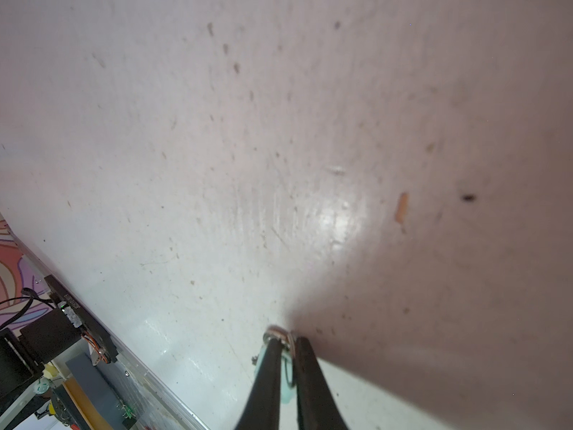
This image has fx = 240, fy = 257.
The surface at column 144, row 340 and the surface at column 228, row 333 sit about 175 millimetres from each other.
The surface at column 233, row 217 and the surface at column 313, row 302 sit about 41 millimetres from each other.
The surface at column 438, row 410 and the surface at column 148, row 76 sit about 137 millimetres from each other.
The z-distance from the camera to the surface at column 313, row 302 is 85 millimetres.
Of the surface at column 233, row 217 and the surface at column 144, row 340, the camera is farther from the surface at column 144, row 340.
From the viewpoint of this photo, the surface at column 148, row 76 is 80 millimetres away.
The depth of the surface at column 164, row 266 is 140 millimetres.
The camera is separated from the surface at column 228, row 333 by 132 millimetres.
